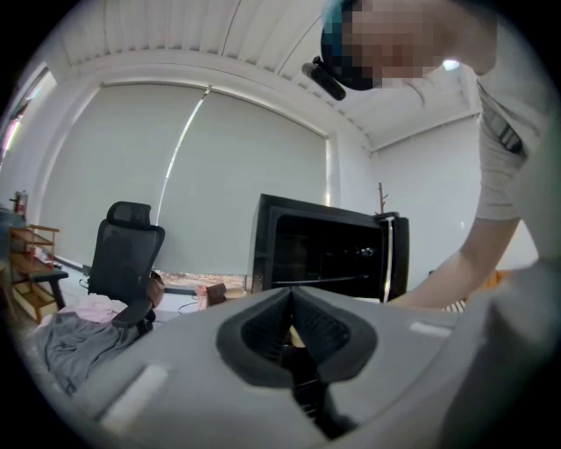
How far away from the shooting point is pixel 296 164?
5.131 feet

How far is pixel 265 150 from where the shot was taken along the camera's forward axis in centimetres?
136.5

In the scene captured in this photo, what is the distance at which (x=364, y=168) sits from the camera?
1.99m

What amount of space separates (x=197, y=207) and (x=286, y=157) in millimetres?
1117

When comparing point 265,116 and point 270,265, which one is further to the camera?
point 265,116

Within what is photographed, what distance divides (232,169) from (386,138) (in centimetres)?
264.0

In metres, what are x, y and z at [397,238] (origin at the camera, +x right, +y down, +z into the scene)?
(0.330, 0.045, 0.324)

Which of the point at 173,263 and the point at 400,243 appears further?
the point at 173,263

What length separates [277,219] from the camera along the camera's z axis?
25.7 cm

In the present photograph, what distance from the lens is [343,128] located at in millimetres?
1785

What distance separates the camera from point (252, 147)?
51.13 inches

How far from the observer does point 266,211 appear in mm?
250

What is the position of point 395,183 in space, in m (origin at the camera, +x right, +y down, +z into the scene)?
(1.872, -0.675, 1.835)

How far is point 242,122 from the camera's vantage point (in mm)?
1247

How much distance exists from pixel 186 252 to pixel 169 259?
0.16 metres

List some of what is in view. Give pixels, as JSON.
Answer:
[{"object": "office chair", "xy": [127, 254]}]

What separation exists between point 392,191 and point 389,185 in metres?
0.13

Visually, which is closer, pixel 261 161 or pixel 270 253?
pixel 270 253
